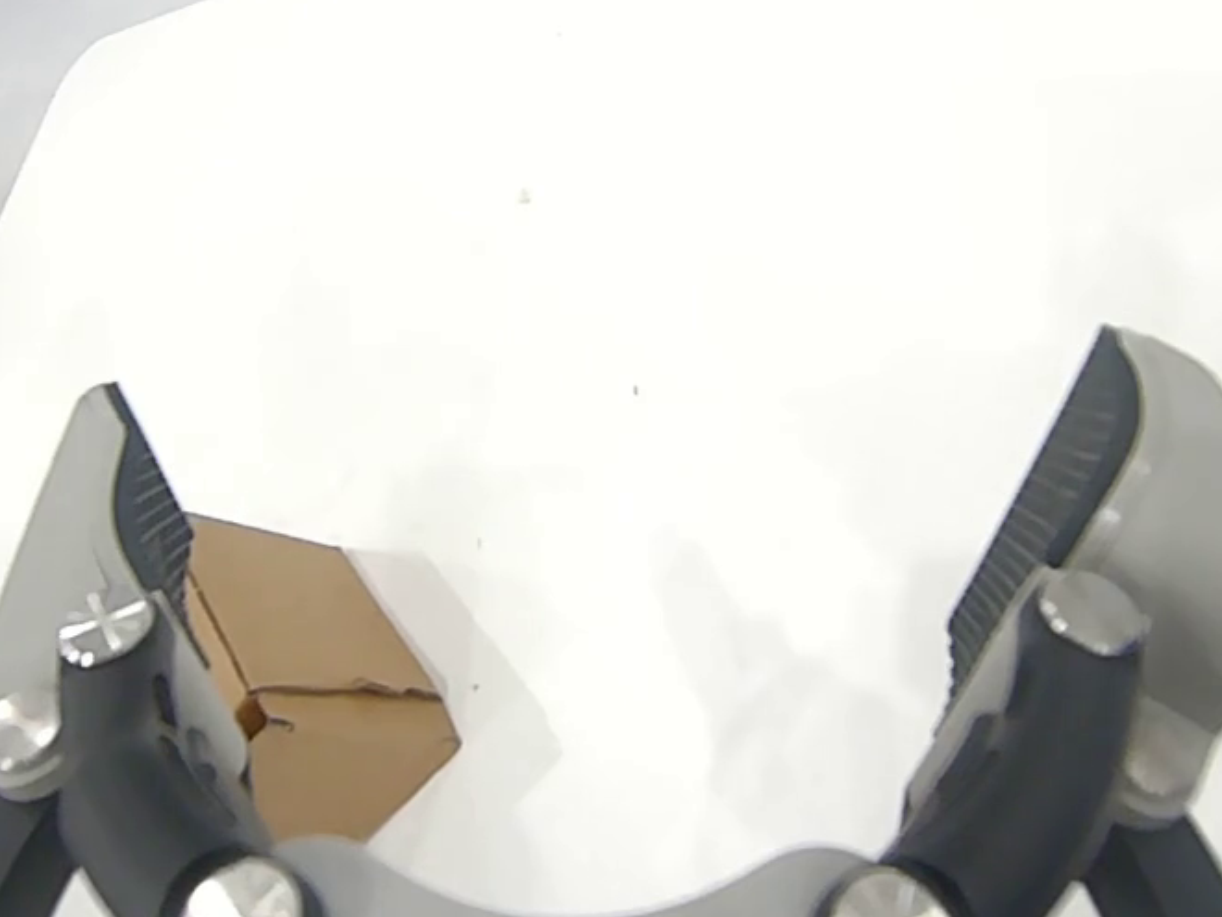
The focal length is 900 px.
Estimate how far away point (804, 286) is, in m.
0.28
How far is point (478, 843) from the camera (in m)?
0.27
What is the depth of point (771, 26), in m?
0.33
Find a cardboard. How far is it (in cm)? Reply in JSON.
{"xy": [336, 703], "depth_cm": 25.1}
